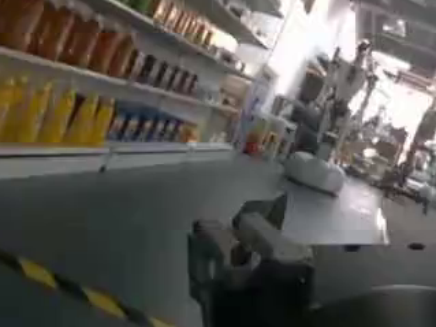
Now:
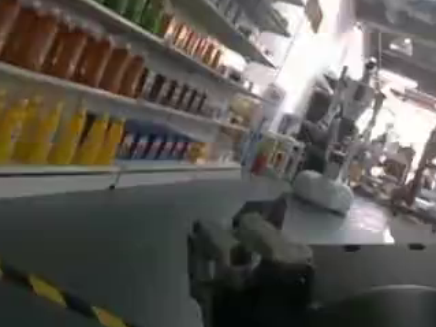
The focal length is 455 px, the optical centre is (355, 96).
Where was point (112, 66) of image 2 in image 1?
[101, 46]
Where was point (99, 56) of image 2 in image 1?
[87, 37]
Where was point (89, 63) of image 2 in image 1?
[77, 43]
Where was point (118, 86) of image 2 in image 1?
[107, 67]
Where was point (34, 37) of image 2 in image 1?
[20, 16]
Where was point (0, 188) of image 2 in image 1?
out of view
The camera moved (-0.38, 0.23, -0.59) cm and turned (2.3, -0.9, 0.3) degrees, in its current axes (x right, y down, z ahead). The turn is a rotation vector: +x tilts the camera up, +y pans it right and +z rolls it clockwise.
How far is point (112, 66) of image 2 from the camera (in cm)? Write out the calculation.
Match in image 1: (101, 46)
Lens distortion: small
Without the rotation = (101, 46) rotated by (-2.3, 0.9, -0.3) degrees = (111, 66)
Shift in x = 111 - 112 = -1 px, too small to triangulate
Depth by eye: about 187.4 cm
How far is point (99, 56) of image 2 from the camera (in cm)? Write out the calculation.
Match in image 1: (87, 37)
Lens distortion: small
Without the rotation = (87, 37) rotated by (-2.3, 0.9, -0.3) degrees = (97, 57)
Shift in x = 97 - 99 = -2 px, too small to triangulate
Depth by eye: about 175.8 cm
